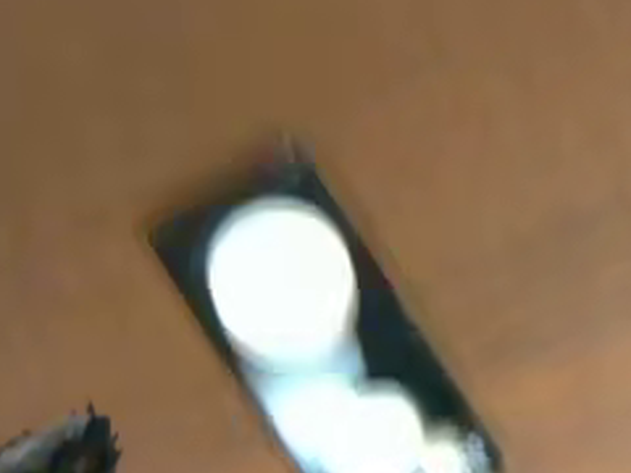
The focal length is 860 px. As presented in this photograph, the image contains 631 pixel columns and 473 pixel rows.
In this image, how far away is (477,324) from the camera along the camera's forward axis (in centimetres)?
35.9

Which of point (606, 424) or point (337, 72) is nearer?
point (606, 424)

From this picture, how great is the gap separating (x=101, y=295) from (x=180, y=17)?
12.0 cm

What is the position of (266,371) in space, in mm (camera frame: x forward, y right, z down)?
(365, -17, 54)

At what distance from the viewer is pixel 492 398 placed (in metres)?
0.356

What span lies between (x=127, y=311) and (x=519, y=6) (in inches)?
8.22

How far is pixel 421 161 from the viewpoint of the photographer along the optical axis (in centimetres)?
36.7

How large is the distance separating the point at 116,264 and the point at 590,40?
221 mm

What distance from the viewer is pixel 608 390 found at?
13.82 inches

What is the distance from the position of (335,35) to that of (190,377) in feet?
0.504

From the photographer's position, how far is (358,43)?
0.373 meters

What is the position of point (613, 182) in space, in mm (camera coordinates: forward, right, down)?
(358, 130, -23)

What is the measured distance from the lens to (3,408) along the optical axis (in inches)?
14.75

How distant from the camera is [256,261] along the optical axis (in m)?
0.369

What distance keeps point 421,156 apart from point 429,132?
0.036ft

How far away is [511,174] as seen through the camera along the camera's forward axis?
0.362m

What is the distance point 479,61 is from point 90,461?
301 millimetres

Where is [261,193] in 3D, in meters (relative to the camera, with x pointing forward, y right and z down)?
(0.372, -0.021, -0.018)

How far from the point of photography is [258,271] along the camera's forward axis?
0.368 meters

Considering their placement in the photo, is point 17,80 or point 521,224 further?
point 17,80

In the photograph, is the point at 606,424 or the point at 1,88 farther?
the point at 1,88
